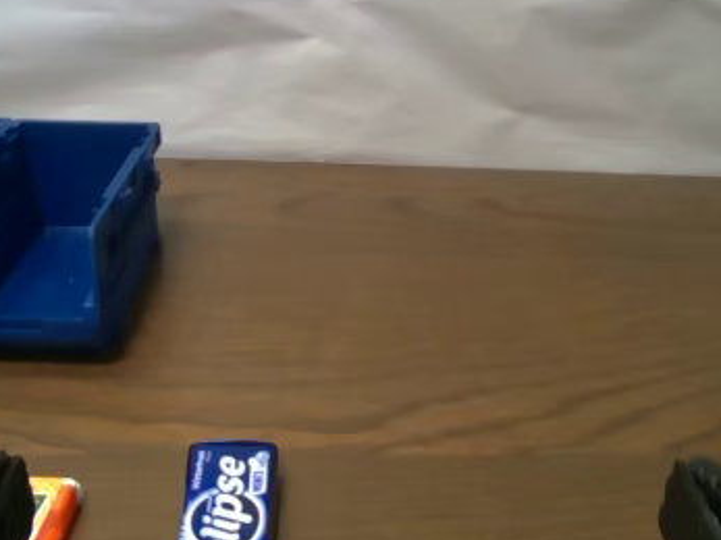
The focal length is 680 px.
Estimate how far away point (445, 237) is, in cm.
52.1
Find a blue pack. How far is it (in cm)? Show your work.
Pixel: (229, 514)
Endpoints: (179, 526), (274, 530)
Size in pixels = √((274 − 179)² + (530 − 526)²) = 95 px
Real size ≈ 3.6 cm
Distance from the camera = focal length × real size ÷ size in pixels = 680 × 3.6 ÷ 95 = 25.8 cm
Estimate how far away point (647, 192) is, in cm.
62.6
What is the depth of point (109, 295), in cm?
36.3
